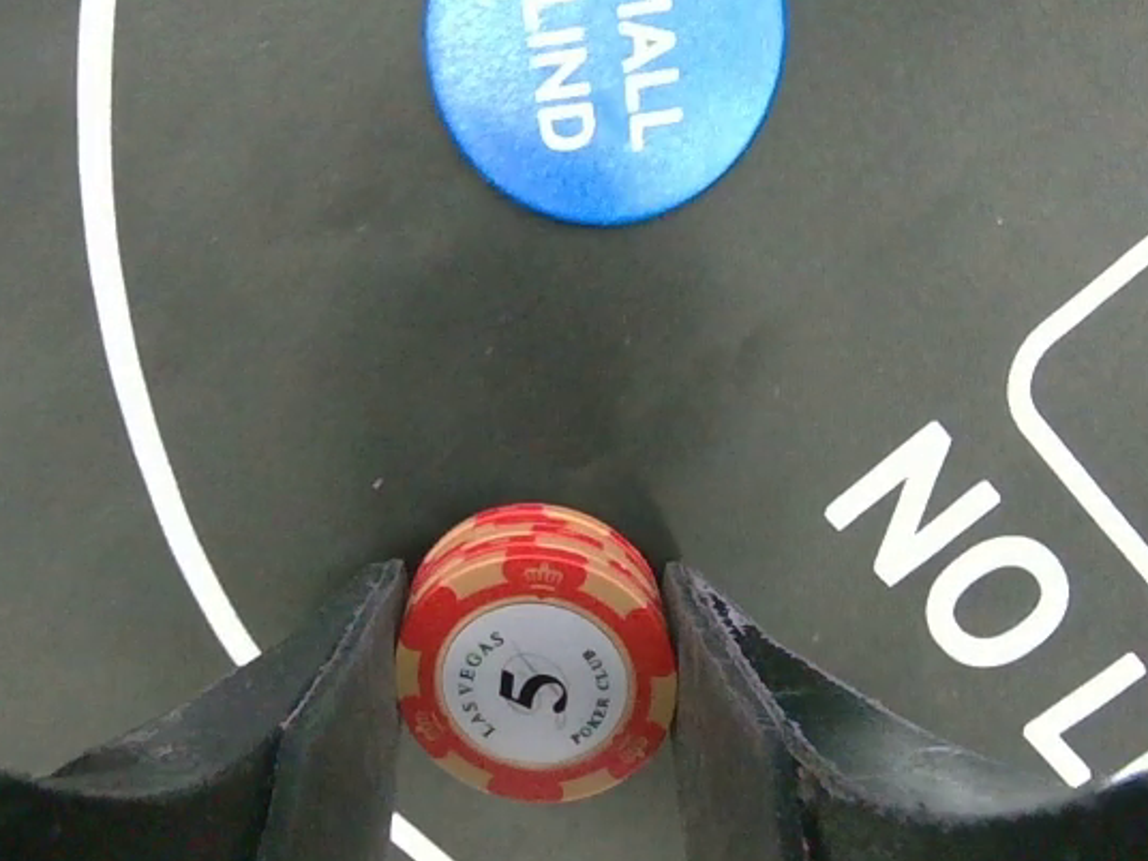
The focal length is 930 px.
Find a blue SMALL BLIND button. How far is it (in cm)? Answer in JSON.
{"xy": [607, 67], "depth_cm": 12.6}
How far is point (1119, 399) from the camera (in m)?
0.14
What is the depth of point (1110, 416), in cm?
14.1
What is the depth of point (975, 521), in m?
0.15
